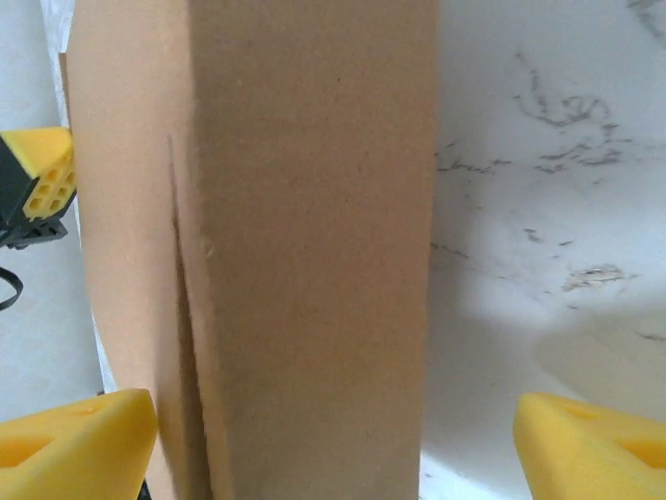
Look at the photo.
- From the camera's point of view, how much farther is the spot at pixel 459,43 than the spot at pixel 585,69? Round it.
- Roughly 2cm.
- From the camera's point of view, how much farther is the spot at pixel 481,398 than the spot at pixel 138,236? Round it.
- Roughly 3cm.
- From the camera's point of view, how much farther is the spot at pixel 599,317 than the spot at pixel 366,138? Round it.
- Roughly 3cm.
